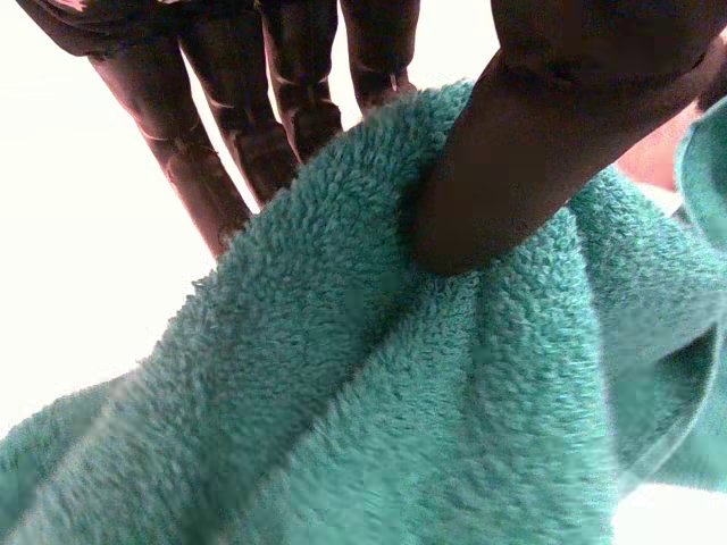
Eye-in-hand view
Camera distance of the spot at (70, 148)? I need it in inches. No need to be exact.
23 inches
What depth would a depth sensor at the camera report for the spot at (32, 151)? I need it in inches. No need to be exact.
22 inches
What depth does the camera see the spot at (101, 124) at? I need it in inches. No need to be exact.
23 inches
